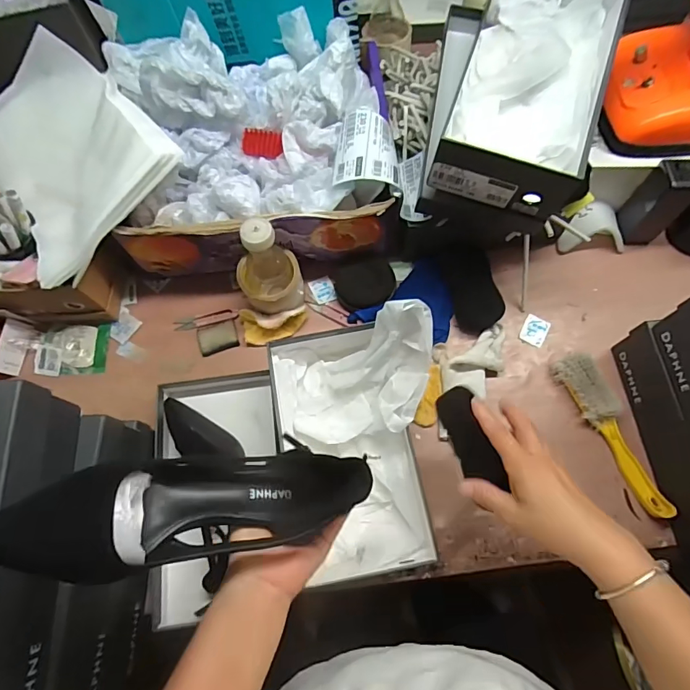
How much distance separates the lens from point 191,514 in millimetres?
352

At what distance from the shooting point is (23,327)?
2.276 ft

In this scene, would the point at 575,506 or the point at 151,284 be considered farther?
the point at 151,284

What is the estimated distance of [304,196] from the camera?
2.041ft

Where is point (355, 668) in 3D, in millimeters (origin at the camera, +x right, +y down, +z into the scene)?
(10, 304, 423)

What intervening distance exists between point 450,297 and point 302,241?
23.3cm

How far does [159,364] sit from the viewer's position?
0.678 metres

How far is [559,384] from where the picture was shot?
2.097ft

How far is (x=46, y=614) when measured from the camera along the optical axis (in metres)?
0.389

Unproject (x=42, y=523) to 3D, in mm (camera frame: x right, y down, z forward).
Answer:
(-177, 105, 264)

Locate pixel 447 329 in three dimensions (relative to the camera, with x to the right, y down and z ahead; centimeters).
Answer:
(15.2, -2.3, 66.7)

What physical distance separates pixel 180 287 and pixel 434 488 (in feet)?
1.638

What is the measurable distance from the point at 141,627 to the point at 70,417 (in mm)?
292

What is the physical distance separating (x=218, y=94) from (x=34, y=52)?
0.289 m

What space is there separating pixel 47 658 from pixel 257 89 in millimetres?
701

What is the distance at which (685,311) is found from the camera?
501 millimetres

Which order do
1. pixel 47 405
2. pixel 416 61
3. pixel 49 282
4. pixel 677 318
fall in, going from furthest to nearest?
1. pixel 416 61
2. pixel 49 282
3. pixel 677 318
4. pixel 47 405

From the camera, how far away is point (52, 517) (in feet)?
0.876

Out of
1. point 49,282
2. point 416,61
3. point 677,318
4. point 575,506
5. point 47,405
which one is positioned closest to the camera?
point 575,506

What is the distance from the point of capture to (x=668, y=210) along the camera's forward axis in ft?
2.130

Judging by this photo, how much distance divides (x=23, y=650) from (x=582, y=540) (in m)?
0.453

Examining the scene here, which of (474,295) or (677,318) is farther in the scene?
(474,295)

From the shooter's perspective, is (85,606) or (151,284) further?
(151,284)
